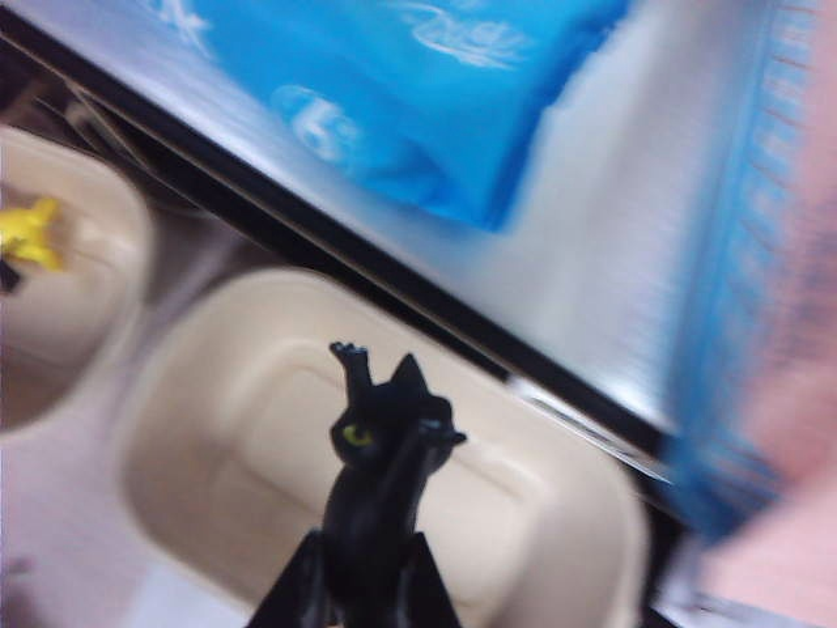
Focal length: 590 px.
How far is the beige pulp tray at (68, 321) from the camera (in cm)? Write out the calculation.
Actual size: about 5.3 cm
Opposite edges: (22, 281), (145, 281)
Size in the image = 145 - 22 = 123 px
Depth = focal length * actual size / size in the image = 590 * 5.3 / 123 = 25.4 cm
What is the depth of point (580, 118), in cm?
17.0
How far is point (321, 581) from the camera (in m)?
0.082
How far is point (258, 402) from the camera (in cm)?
26.0
